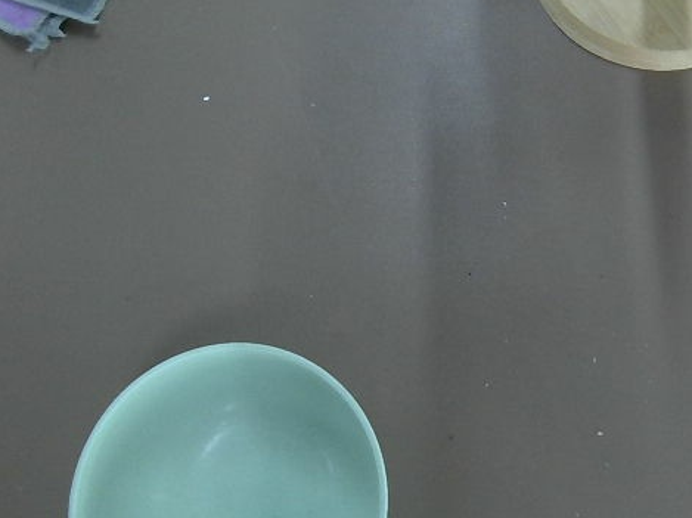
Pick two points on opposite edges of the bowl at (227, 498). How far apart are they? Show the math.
Physical size ≈ 13.4 cm
Edges: (71, 496), (387, 496)
Size in the image = 387 - 71 = 316 px
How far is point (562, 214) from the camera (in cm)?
37.2
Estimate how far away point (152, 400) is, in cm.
30.8
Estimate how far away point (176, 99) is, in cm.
39.5
